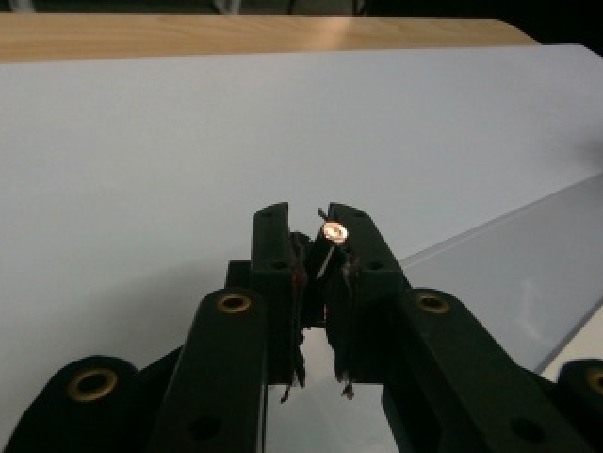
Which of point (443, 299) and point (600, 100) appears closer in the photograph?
point (443, 299)

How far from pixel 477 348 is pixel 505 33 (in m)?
0.58

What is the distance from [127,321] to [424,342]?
95 millimetres

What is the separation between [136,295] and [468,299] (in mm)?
132

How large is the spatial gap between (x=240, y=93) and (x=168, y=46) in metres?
0.09

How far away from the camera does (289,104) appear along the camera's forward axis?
23.3 cm

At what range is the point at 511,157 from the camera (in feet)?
0.89

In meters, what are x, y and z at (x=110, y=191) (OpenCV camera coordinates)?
(-0.074, -0.014, 0.153)

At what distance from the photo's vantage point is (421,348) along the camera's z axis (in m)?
0.06

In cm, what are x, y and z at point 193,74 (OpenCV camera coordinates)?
(-6.1, -8.5, 22.4)

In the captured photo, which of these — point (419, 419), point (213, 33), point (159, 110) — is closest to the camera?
point (419, 419)

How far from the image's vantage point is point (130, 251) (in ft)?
0.46

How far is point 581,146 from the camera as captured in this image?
317 millimetres

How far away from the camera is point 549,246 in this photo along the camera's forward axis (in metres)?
0.22

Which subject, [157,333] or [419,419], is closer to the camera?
[419,419]

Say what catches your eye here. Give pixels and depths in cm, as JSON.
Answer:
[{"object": "small round-headed screw", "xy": [332, 231], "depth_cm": 9.2}]

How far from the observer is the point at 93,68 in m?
0.20

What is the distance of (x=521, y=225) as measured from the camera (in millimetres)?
225
